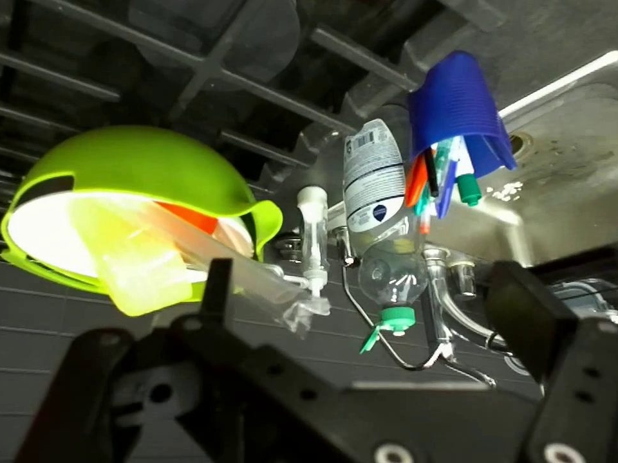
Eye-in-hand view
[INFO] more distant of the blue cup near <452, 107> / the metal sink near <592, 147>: The metal sink
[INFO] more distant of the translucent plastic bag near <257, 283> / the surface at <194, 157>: The surface at <194, 157>
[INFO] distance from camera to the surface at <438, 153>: 0.404 meters
